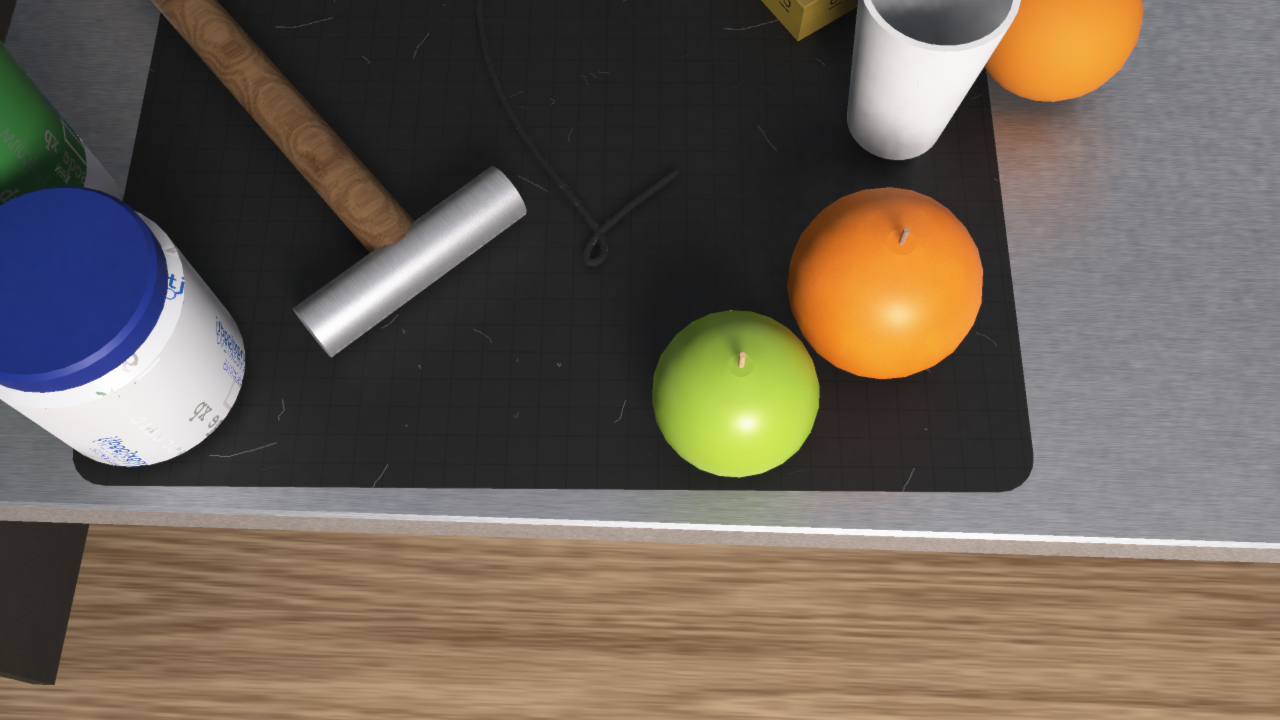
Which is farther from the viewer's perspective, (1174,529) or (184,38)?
(184,38)

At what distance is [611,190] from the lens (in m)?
0.556

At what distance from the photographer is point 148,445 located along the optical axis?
1.579 feet

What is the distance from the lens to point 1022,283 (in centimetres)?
53.7

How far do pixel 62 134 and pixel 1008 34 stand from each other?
415 mm

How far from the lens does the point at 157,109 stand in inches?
22.61

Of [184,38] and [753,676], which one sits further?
[753,676]

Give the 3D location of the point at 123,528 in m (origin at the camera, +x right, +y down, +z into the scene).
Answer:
(-0.510, 0.166, 1.153)

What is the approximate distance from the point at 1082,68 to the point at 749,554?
2.295 ft

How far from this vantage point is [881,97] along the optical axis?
0.515 meters

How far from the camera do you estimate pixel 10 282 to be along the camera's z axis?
1.405 ft

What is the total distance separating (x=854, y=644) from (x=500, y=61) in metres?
0.724

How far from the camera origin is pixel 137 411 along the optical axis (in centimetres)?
45.4

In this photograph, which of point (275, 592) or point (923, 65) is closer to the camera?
point (923, 65)

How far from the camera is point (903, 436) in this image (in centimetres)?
50.9

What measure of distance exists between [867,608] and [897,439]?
0.653 metres

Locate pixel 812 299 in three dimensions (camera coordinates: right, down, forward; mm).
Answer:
(70, -25, 474)
